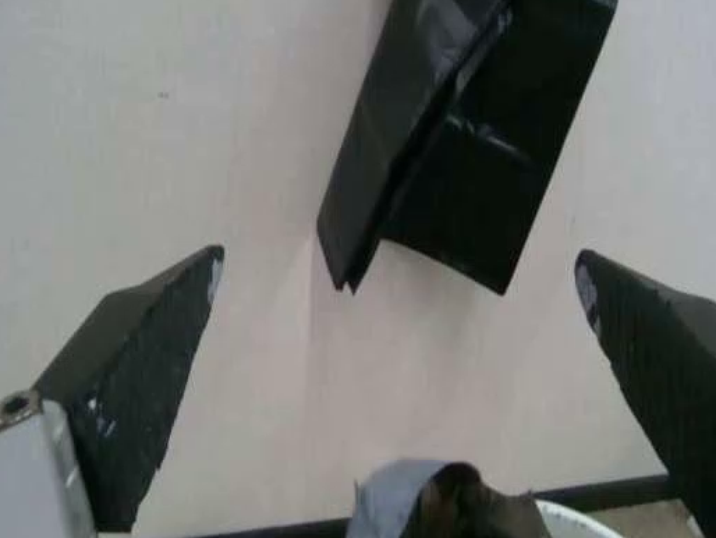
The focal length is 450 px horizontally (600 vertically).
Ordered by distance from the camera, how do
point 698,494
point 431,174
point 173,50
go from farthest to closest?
point 431,174 > point 173,50 > point 698,494

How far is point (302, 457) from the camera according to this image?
61.1cm

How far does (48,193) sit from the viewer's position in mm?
401

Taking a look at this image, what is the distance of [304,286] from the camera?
0.52 meters

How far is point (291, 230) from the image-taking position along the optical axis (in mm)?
485

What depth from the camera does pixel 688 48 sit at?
54.3 cm

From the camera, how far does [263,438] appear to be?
1.901 ft

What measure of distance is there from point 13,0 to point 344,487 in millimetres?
558

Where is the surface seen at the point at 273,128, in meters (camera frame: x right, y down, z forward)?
(-0.082, -0.102, 0.438)

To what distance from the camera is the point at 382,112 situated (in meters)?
0.40

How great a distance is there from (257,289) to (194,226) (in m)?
0.09

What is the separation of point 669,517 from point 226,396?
2.973 ft

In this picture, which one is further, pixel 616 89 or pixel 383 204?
pixel 616 89

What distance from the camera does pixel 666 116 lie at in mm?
572

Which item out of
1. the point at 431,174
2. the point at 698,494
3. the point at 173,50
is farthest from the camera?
the point at 431,174

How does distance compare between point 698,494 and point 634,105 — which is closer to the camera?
point 698,494

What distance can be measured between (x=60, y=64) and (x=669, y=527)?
1.13 metres

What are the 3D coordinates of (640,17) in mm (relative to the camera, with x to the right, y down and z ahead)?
(323, -216, 509)

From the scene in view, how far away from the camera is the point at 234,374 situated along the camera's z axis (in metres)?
0.53

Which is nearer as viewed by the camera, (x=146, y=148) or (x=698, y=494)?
(x=698, y=494)

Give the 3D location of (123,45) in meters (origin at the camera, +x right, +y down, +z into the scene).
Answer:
(-0.197, -0.140, 0.375)

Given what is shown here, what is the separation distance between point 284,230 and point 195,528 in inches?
13.55

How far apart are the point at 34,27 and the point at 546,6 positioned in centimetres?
43.8
